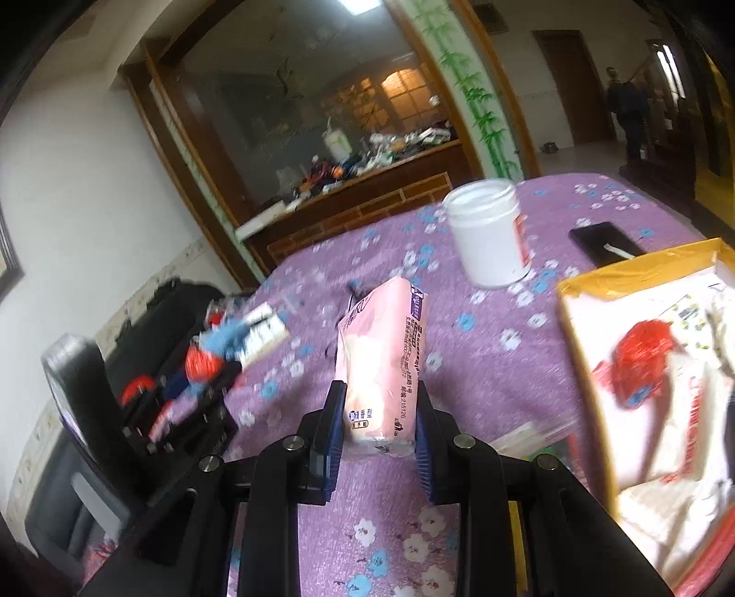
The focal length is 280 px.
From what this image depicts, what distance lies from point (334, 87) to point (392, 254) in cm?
109.7

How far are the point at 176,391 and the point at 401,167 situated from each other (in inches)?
43.65

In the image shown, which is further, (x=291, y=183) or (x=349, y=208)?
(x=291, y=183)

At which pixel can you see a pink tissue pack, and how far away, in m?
[384, 363], 0.108 m

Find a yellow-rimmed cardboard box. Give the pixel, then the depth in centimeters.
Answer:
(583,289), 19.9 centimeters

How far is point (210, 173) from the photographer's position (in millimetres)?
1218

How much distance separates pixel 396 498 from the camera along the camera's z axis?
173 mm

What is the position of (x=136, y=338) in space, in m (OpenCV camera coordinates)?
(-1.128, 0.111, 0.986)

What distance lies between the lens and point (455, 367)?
243 mm

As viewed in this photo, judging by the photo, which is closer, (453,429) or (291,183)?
(453,429)

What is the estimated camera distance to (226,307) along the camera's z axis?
120.0cm

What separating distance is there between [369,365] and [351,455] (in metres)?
0.039

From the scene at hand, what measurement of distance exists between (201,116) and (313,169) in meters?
0.849

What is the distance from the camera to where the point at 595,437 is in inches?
4.97

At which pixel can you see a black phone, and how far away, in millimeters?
(604,244), 260 millimeters

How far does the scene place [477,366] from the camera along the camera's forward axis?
233 millimetres

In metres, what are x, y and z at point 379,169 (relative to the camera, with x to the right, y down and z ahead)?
(0.020, -0.590, 1.038)

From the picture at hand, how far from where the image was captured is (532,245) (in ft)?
1.114

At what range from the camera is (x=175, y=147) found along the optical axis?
1187 mm

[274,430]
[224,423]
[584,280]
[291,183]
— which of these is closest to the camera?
[224,423]
